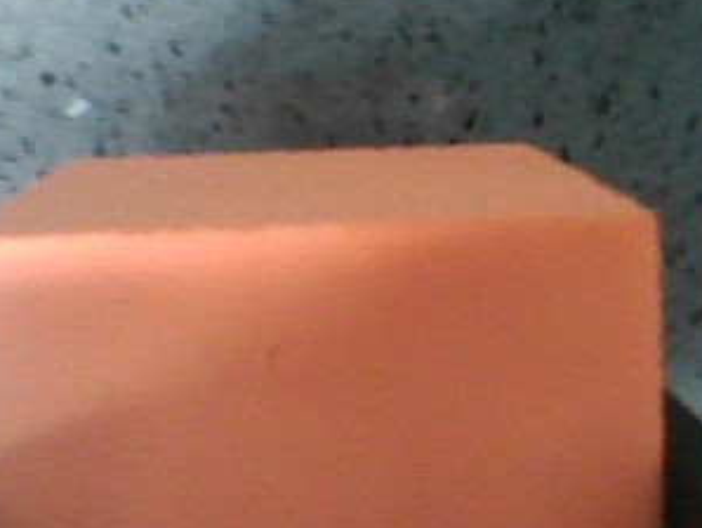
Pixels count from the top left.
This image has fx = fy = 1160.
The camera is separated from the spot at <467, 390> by 0.098 m.
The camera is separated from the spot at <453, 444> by 0.098 m.
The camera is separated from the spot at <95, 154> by 0.169 m.
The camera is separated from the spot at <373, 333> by 0.096 m.
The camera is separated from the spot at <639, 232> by 0.097 m.
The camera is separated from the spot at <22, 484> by 0.096 m.
